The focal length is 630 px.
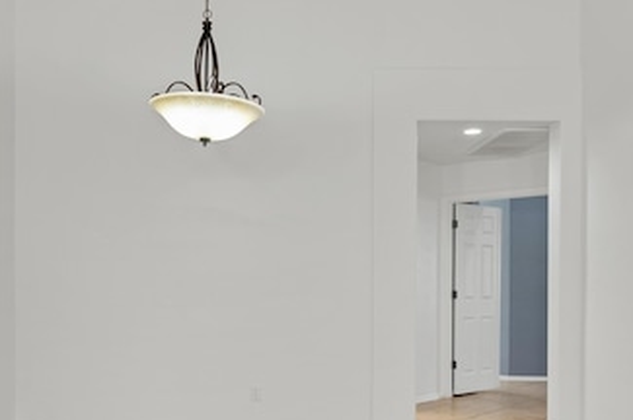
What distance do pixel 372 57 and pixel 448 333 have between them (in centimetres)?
344

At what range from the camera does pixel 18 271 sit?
4804mm

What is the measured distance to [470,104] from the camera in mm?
5344

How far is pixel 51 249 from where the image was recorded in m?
4.87

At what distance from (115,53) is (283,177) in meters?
1.70

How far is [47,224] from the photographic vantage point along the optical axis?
4.89 metres

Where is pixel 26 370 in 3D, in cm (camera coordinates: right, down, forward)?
(-235, 129, 473)

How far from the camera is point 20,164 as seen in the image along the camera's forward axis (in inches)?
194

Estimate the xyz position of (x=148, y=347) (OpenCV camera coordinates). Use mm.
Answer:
(-1361, 1112, 4889)

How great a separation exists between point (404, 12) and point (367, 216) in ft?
5.47

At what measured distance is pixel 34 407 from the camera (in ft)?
15.5

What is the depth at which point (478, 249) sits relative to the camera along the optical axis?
7.81 meters

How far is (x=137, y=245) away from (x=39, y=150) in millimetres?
1104

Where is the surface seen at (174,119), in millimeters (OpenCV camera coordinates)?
(-838, -520, 3678)

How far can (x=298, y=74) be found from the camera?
5.28 metres

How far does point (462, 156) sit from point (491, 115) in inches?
70.6

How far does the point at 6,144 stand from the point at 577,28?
15.1 ft

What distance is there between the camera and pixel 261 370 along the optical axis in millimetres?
4977
